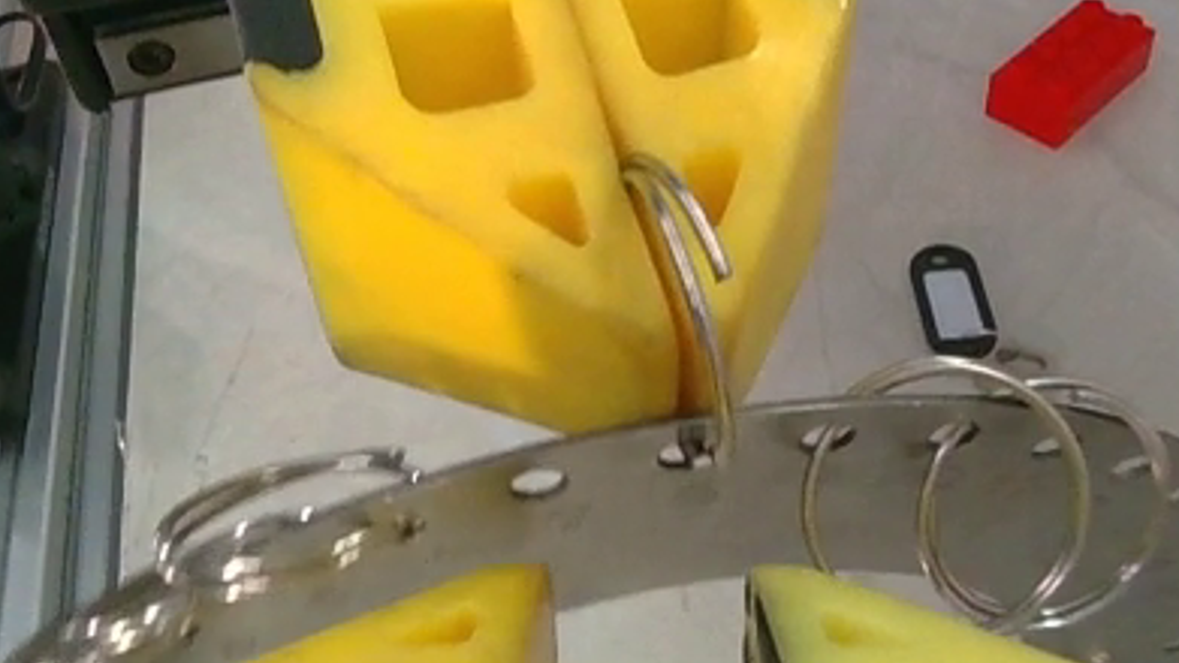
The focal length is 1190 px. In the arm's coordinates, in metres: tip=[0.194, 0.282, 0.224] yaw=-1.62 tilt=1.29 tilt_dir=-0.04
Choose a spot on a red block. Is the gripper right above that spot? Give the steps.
Red block: pixel (1068, 70)
Where the gripper would land: below the image
Error right in the image ≈ 0.148 m
Error up in the image ≈ 0.304 m
Image right, in the arm's axes = (cos(yaw), sin(yaw)) = (cos(-1.62), sin(-1.62)) = (-0.049, -0.999)
Image up, in the arm's axes = (-sin(yaw), cos(yaw)) = (0.999, -0.049)
Move = error right × image right + error up × image up = 0.148 × (-0.049, -0.999) + 0.304 × (0.999, -0.049) = (0.296, -0.163) m
Goal = tip + move = (0.194, 0.282) + (0.296, -0.163) = (0.490, 0.119) m
Length of the move = √(0.296² + (-0.163)²) = 0.338 m
Lined up (within 0.02 m)? 0.338 ≥ 0.02, so no
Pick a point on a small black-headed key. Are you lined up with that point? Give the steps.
Small black-headed key: pixel (945, 296)
Where the gripper would land: below the image
Error right in the image ≈ 0.088 m
Error up in the image ≈ 0.215 m
Image right, in the arm's axes = (cos(yaw), sin(yaw)) = (cos(-1.62), sin(-1.62)) = (-0.049, -0.999)
Image up, in the arm's axes = (-sin(yaw), cos(yaw)) = (0.999, -0.049)
Move = error right × image right + error up × image up = 0.088 × (-0.049, -0.999) + 0.215 × (0.999, -0.049) = (0.210, -0.098) m
Goal = tip + move = (0.194, 0.282) + (0.210, -0.098) = (0.404, 0.184) m
Length of the move = √(0.210² + (-0.098)²) = 0.232 m
Lined up (within 0.02 m)? 0.232 ≥ 0.02, so no
